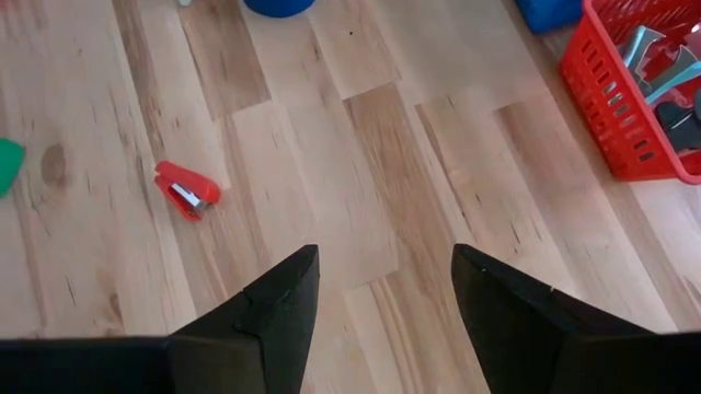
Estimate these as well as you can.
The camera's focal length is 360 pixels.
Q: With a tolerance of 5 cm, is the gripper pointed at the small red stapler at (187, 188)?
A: no
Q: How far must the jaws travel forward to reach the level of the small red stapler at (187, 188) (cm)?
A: 10.9
